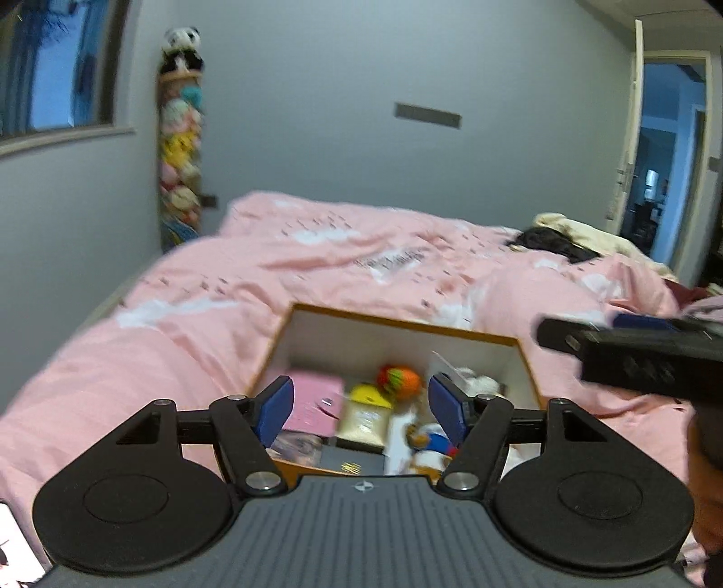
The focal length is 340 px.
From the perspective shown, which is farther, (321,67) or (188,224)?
(188,224)

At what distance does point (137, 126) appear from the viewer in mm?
1341

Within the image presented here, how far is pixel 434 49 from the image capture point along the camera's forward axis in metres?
1.631

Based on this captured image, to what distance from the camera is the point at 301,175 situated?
1.939 meters

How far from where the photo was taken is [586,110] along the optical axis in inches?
66.24

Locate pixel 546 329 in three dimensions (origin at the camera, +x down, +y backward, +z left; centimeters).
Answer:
(1.4, -15.4, -9.4)

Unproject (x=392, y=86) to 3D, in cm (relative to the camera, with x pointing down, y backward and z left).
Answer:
(-130.5, -173.6, -17.1)

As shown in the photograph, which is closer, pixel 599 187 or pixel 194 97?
pixel 194 97

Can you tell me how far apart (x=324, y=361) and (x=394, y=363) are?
95 millimetres

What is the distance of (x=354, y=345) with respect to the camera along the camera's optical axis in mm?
434

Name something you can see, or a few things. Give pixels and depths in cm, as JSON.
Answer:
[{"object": "orange knitted ball", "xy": [400, 381], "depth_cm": 41.0}, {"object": "gold case", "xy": [365, 419], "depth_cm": 36.1}, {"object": "orange-rimmed cardboard box", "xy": [398, 322], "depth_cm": 40.8}, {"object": "pink wallet", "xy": [314, 403], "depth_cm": 40.0}, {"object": "black box", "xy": [350, 462], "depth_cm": 32.1}]

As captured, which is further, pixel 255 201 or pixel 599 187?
pixel 599 187

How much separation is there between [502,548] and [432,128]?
7.089 feet

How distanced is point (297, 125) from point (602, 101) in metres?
2.140

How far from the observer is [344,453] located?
1.078ft

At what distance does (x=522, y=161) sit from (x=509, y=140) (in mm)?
158

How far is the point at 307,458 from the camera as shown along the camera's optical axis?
0.328 meters

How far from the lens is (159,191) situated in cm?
173.9
